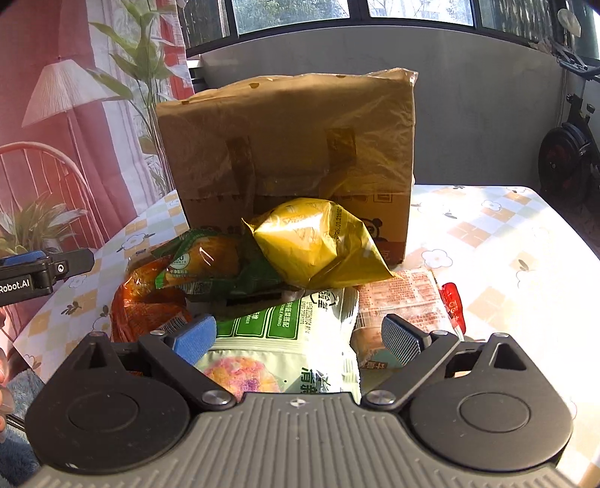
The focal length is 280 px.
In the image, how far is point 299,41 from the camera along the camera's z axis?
46.00 inches

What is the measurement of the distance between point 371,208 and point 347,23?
1496 millimetres

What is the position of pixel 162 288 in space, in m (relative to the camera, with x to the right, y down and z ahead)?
(-0.115, 0.033, 0.217)

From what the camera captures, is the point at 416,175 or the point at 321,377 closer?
the point at 321,377

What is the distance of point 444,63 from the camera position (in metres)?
1.105

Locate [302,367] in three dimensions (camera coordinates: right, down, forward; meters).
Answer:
(0.003, 0.069, 0.155)

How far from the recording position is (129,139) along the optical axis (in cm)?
58.2

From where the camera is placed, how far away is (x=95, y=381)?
0.169 feet

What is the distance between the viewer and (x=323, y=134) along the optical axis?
259 mm

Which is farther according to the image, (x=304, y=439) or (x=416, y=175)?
(x=416, y=175)

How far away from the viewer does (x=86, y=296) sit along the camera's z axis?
36.1cm

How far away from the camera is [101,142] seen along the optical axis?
19.60 inches

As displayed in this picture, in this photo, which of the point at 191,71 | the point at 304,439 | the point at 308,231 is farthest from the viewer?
the point at 191,71

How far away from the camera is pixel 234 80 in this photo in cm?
132.3

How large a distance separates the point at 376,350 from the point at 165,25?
980 mm

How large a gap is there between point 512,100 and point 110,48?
6.202 ft

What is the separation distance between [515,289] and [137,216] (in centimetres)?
79.2

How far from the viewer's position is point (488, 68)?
1.052m

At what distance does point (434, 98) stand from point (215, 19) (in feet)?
4.462

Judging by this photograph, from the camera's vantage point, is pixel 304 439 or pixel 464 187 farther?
pixel 464 187

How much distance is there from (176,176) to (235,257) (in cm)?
15.9

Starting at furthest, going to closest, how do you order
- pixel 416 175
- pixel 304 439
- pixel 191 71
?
pixel 416 175
pixel 191 71
pixel 304 439

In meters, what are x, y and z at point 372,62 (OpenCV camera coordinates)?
(0.384, -0.967, 1.183)
